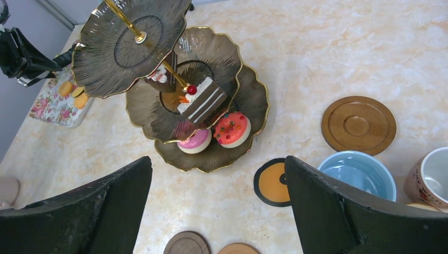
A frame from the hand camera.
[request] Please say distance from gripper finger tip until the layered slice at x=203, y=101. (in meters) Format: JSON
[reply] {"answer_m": 0.174}
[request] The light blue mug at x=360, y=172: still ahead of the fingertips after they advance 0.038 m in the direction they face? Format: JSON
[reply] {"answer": true}
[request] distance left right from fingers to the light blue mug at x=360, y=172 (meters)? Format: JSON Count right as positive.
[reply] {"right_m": 0.207}
